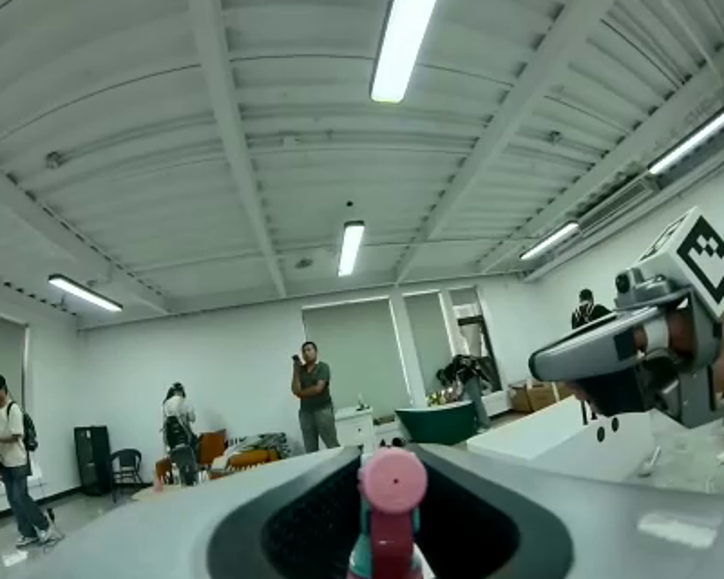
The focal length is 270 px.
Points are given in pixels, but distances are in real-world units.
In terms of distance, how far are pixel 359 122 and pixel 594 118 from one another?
2.138 m

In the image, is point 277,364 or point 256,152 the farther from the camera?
point 277,364

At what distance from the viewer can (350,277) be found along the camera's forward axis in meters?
4.530

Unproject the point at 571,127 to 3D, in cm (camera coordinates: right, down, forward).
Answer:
(187.7, -153.5, 195.6)

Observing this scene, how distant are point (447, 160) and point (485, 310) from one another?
3487 mm

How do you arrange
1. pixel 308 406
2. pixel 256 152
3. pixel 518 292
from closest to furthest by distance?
pixel 256 152
pixel 308 406
pixel 518 292

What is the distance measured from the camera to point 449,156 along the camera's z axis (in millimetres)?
2278

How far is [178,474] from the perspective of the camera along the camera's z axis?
1.994 m

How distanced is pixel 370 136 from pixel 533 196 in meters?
2.337

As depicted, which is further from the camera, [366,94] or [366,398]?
[366,398]

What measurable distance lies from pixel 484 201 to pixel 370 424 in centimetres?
324.6

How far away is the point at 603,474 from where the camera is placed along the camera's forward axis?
1235 millimetres

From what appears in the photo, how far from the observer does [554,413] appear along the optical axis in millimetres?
1836

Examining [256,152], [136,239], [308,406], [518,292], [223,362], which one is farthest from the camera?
[518,292]

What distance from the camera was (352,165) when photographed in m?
2.215

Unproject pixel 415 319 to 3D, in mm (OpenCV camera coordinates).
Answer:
(959, 530, 4819)

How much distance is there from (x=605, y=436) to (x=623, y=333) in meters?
2.083

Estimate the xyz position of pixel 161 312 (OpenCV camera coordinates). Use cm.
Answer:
(-305.5, 28.9, 366.6)

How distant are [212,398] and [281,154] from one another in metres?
3.584

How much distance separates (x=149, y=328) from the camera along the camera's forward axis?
383.2 centimetres

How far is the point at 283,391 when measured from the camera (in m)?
3.917

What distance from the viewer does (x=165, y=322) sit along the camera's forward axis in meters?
3.921

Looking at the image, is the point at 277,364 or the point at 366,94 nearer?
the point at 366,94
